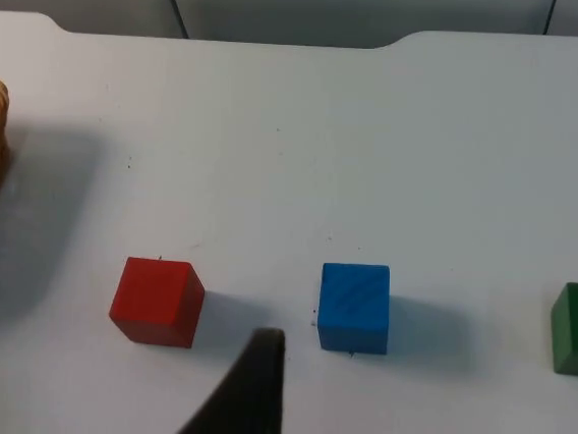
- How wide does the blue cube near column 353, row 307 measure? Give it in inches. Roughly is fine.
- 2 inches or so.
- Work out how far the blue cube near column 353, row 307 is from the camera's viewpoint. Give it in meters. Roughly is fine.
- It's 0.43 meters away.
